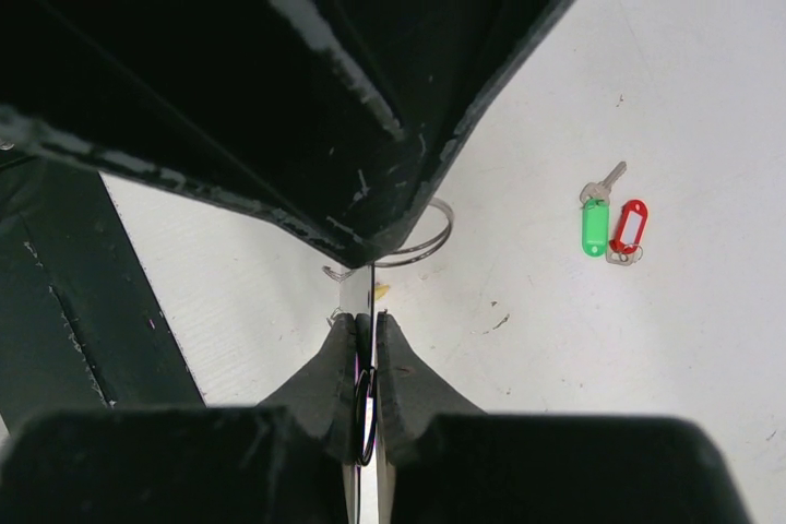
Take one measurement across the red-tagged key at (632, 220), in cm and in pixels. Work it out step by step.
Real size: about 4.8 cm
Edges: (621, 253), (639, 201)
Size in pixels = sqrt((639 - 621)^2 + (253 - 201)^2) = 55 px
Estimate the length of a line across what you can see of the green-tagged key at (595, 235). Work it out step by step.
Real size: about 4.6 cm
Edges: (595, 200), (595, 255)
Size in pixels = 255 - 200 = 55 px
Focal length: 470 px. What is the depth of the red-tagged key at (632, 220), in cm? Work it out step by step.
Depth = focal length * real size / size in pixels = 470 * 4.8 / 55 = 41.0 cm
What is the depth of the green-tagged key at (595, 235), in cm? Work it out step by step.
Depth = focal length * real size / size in pixels = 470 * 4.6 / 55 = 39.3 cm
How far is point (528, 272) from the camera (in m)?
0.38
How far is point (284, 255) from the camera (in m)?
0.36
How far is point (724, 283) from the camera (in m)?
0.40
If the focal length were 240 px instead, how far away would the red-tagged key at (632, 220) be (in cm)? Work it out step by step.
Depth = focal length * real size / size in pixels = 240 * 4.8 / 55 = 20.9 cm
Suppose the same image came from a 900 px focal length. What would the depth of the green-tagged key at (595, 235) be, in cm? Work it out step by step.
Depth = focal length * real size / size in pixels = 900 * 4.6 / 55 = 75.3 cm
